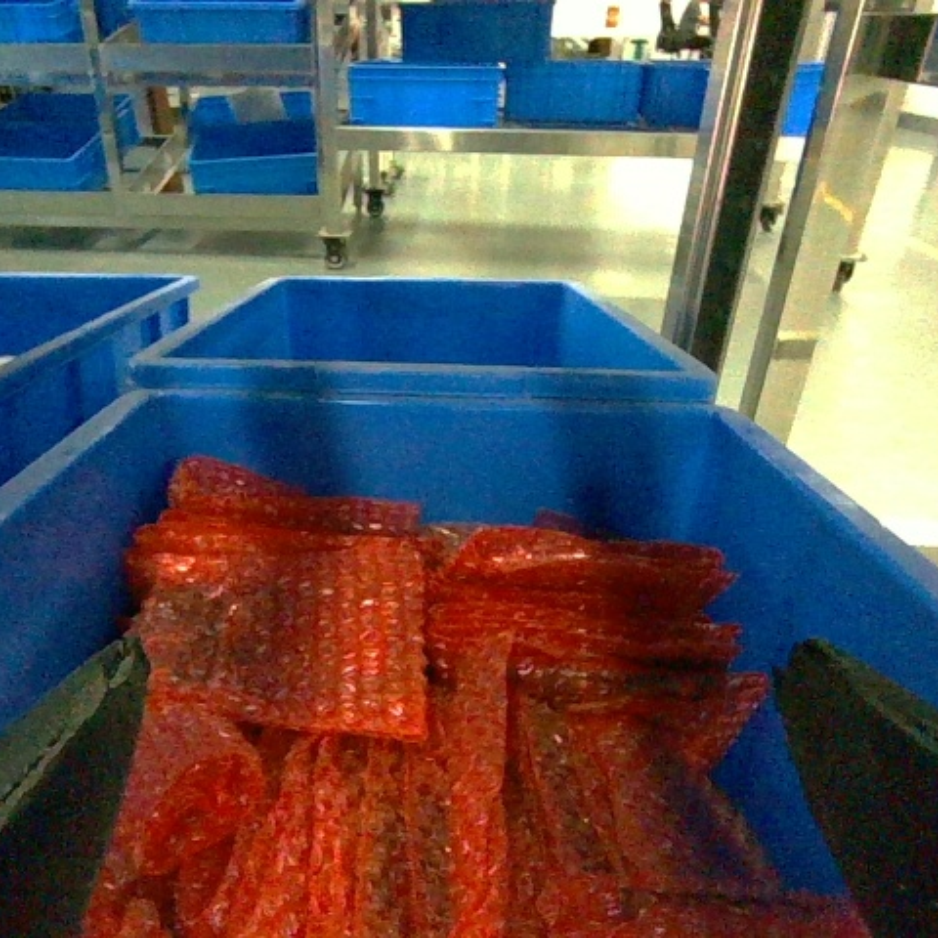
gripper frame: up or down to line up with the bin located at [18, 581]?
Down.
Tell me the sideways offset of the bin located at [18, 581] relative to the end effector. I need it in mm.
154 millimetres to the left.
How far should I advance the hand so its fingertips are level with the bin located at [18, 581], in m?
Approximately 0.165 metres.
